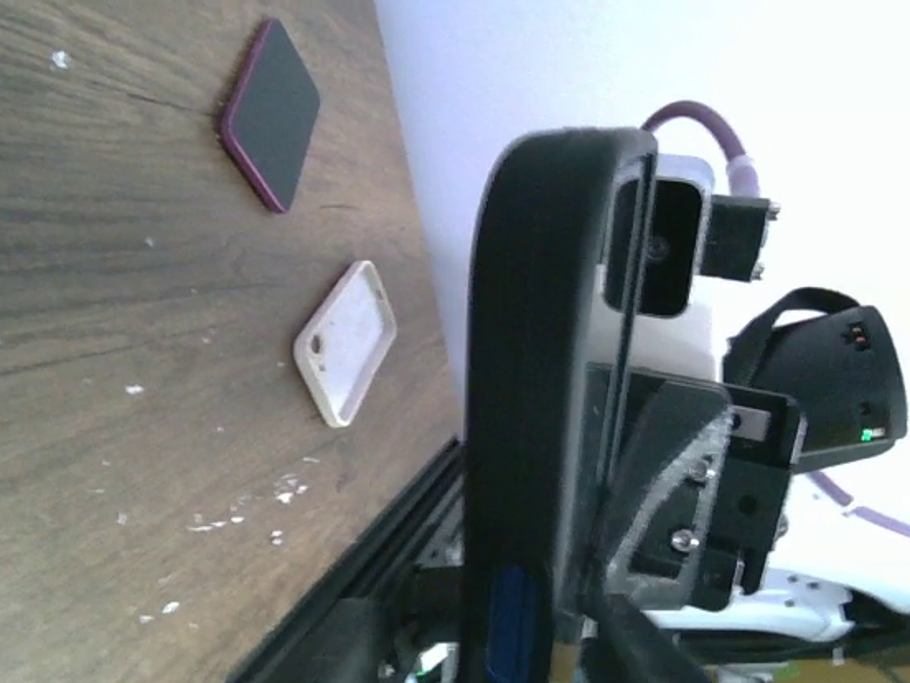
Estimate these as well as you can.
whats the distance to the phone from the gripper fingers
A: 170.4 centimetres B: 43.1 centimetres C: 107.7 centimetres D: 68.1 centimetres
B: 43.1 centimetres
